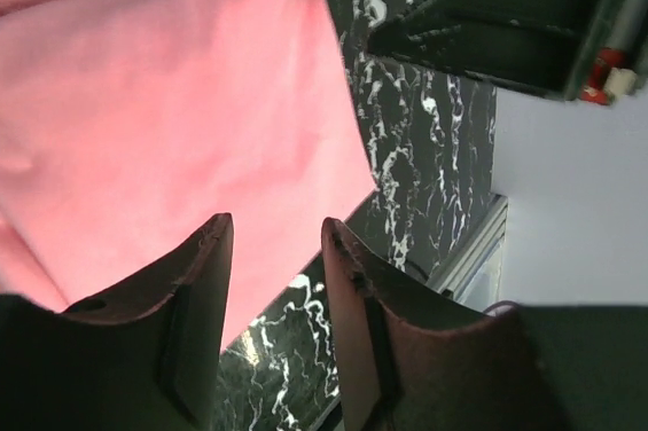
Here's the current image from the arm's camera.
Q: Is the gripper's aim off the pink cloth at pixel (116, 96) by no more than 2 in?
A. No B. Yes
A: A
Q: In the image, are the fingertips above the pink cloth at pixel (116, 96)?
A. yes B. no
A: B
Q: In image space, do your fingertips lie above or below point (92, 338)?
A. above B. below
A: A
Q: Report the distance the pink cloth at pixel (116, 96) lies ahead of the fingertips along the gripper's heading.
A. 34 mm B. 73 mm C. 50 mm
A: C
